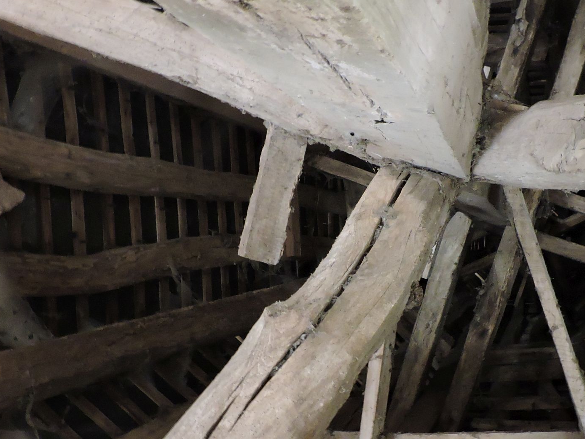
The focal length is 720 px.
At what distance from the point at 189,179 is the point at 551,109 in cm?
284

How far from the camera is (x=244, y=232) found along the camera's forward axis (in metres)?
2.01

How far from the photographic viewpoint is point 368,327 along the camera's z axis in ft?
5.51

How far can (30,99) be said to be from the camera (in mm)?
3390

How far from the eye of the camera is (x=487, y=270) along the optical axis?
17.3 feet

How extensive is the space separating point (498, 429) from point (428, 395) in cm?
46

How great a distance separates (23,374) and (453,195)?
5.95 ft

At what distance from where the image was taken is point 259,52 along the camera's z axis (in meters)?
1.42

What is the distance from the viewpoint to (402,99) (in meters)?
1.43

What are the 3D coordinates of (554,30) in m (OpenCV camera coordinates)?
(1.51, -1.08, 4.15)

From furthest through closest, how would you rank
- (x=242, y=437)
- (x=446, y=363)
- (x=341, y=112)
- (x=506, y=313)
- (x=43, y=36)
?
(x=506, y=313)
(x=446, y=363)
(x=43, y=36)
(x=341, y=112)
(x=242, y=437)

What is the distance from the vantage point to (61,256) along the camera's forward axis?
334cm

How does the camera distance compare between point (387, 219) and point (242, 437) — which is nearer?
point (242, 437)

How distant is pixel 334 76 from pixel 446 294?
189cm

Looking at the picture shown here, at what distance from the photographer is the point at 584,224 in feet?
19.1

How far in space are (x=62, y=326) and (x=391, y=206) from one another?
2.07 meters

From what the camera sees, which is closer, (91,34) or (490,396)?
(91,34)

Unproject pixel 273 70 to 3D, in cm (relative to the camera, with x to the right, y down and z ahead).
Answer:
(-3, -30, 153)

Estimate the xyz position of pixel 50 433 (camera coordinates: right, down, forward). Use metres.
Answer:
(-1.02, 0.91, 3.11)

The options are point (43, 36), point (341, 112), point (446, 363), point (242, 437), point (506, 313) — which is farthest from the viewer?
point (506, 313)

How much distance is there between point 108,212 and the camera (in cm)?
378

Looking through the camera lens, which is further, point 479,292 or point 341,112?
point 479,292

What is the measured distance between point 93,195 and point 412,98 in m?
2.64
